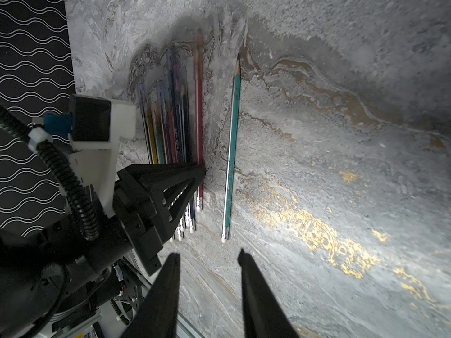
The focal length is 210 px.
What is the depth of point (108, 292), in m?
0.46
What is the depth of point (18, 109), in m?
0.59
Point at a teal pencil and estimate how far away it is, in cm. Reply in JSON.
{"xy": [237, 67], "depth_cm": 20.2}
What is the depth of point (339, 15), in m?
0.14
